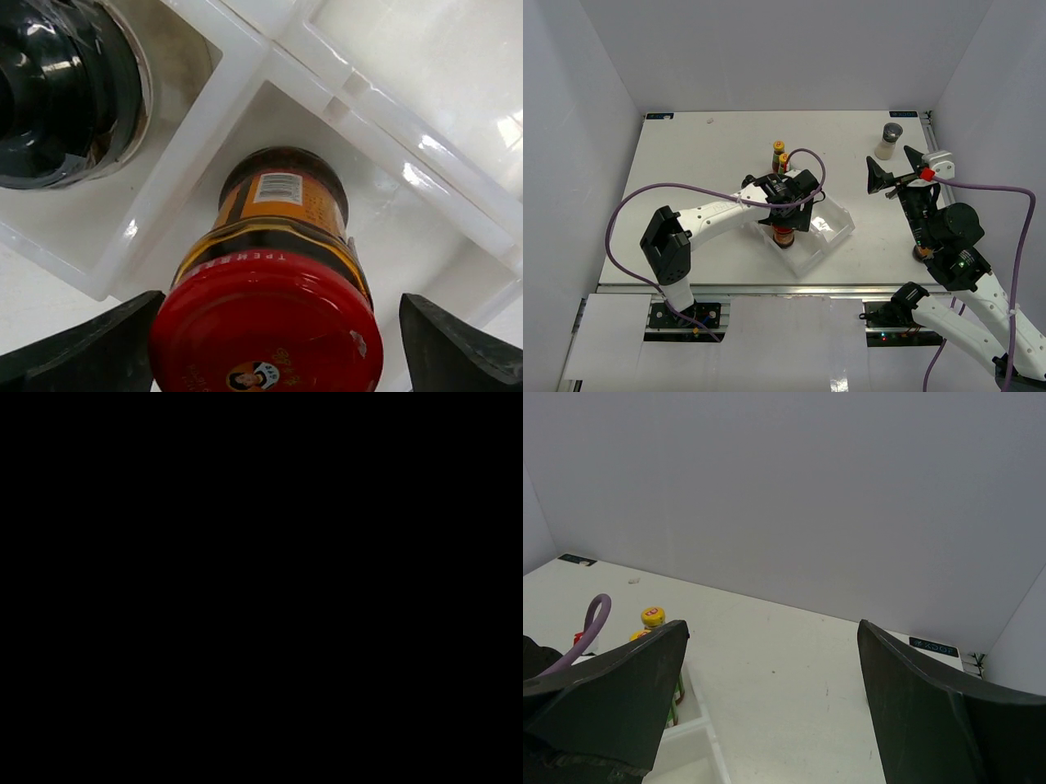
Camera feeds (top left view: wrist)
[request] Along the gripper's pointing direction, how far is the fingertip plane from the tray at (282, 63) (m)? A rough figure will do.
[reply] About 0.05 m
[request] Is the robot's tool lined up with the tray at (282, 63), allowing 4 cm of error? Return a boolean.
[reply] False
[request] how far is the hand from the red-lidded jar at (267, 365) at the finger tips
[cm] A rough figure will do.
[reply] About 4 cm
